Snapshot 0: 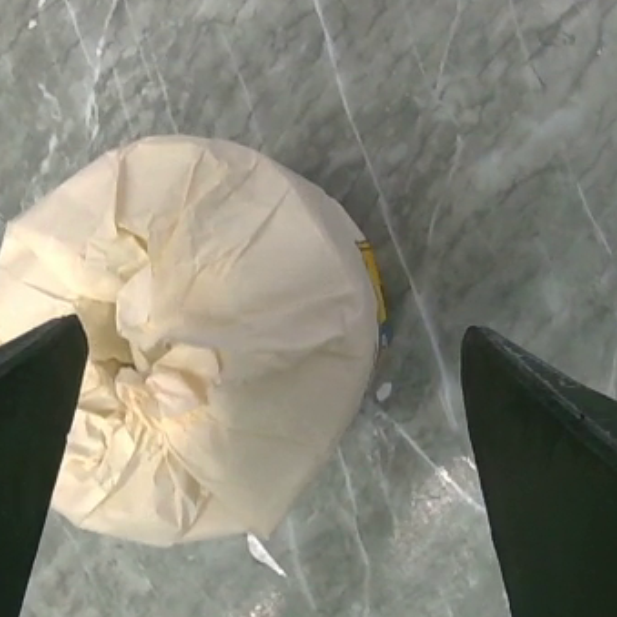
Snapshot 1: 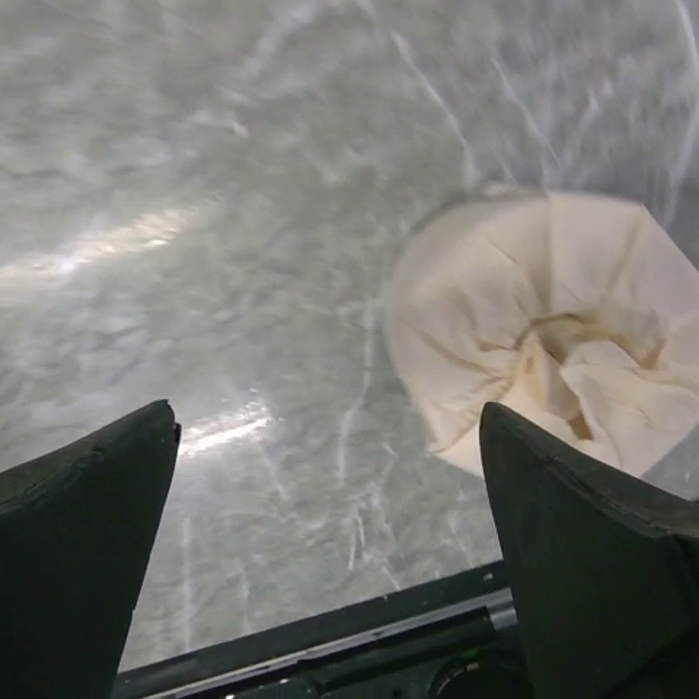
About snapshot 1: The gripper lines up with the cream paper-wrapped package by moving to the right.
